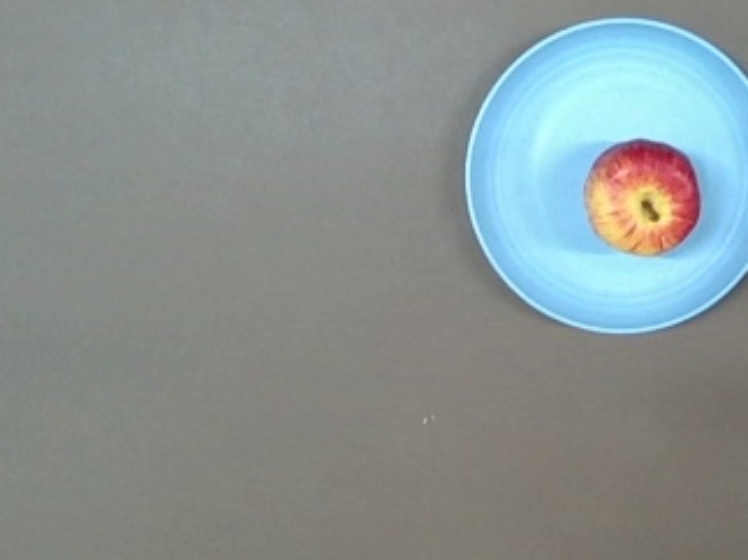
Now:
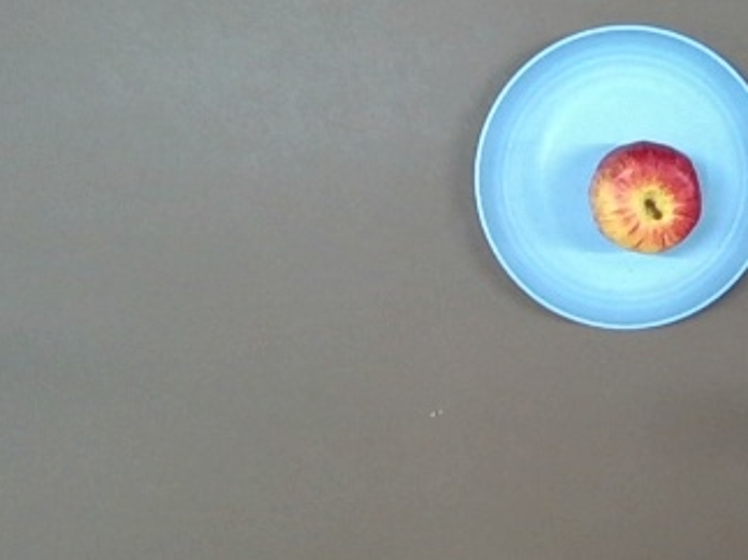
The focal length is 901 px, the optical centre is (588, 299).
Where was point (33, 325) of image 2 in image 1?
[14, 330]
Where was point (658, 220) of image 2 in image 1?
[656, 222]
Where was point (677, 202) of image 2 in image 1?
[675, 203]
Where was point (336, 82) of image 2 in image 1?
[322, 78]
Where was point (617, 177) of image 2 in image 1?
[612, 177]
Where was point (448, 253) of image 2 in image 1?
[439, 255]
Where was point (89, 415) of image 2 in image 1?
[72, 422]
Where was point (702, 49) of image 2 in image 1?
[701, 43]
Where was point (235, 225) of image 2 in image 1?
[219, 227]
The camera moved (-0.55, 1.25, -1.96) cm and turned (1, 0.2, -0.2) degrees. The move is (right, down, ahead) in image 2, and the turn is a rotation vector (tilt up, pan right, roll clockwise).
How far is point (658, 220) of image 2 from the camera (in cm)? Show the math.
In image 1: (656, 222)
Lens distortion: small
Corrected for the turn = (656, 222) rotated by (-1, -0.2, 0.2) degrees = (653, 238)
Disparity in y = 238 − 220 = 18 px
Pixels from centre = 238 − 299 = -61 px
Depth = (focal length × move down − pixels from centre × move ahead) / disparity = (901 × 1.25 − (-61) × (-1.96)) / 18 = (1126.25 − 119.56) / 18 = 1006.69 / 18 = 55.9 cm
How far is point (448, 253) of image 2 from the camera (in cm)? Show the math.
In image 1: (439, 255)
Lens distortion: small
Corrected for the turn = (439, 255) rotated by (-1, -0.2, 0.2) degrees = (436, 270)
Disparity in y = 270 − 253 = 17 px
Pixels from centre = 270 − 299 = -29 px
Depth = (focal length × move down − pixels from centre × move ahead) / disparity = (901 × 1.25 − (-29) × (-1.96)) / 17 = (1126.25 − 56.84) / 17 = 1069.41 / 17 = 62.9 cm
